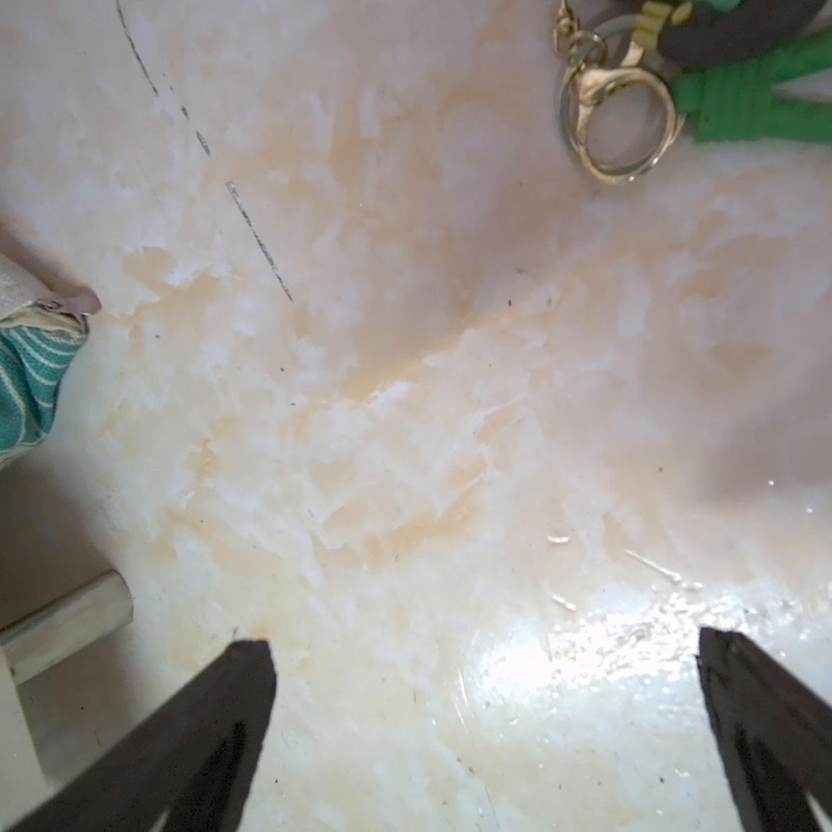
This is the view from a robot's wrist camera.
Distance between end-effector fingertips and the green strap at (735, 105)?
Estimated at 4.8 inches.
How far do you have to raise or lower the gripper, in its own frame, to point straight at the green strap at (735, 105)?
Go 3.8 inches up.
